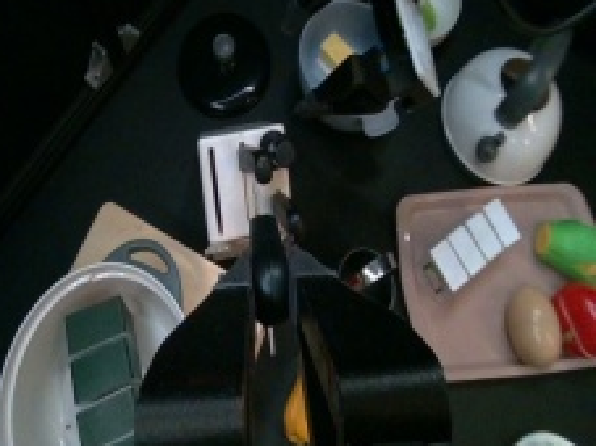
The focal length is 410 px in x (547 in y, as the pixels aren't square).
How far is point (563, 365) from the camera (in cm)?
36.9
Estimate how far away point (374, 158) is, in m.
0.442
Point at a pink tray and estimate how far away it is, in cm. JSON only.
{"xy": [466, 329], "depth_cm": 38.7}
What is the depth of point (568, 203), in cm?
41.8
